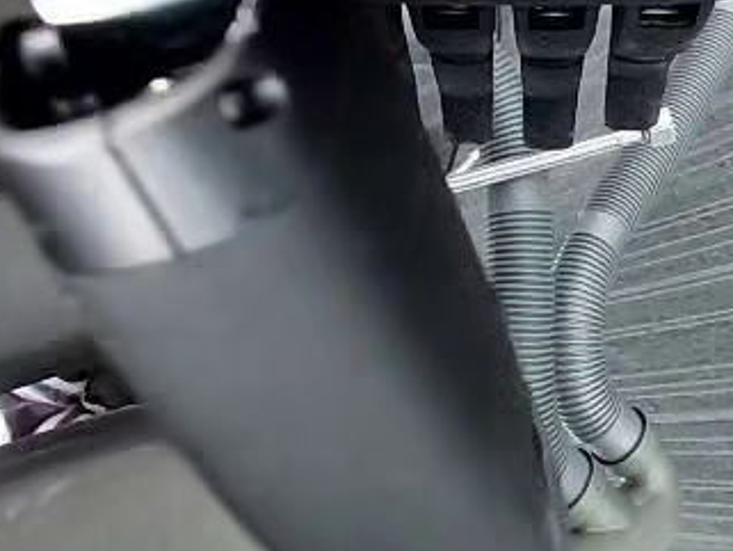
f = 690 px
> Which one is more distant from the lens: the surface at (638, 284) or the surface at (460, 227)? Tell me briefly.
That's the surface at (638, 284).
> How far would I have to move to get from the surface at (129, 94) to the surface at (126, 42) in a straight line, in centimetres? Tell me briefly.
About 0.4 centimeters apart.
> Estimate the true distance between the surface at (638, 284) and the surface at (473, 266). Report lengths in centimetres. Tell me briefly.
That's roughly 76.6 centimeters.
> How much extra depth does the surface at (720, 243) have over the surface at (473, 266), in centimetres? Tell me briefly.
That's about 60.5 centimeters.
> Between the surface at (720, 243) and the surface at (460, 227), how far is it, in centimetres? Tell me briefly.
Looks like 70.5 centimeters.
> Along the viewing direction, how far away is the surface at (126, 42), in centimetres? Tell me briefly.
It's about 5.5 centimeters away.
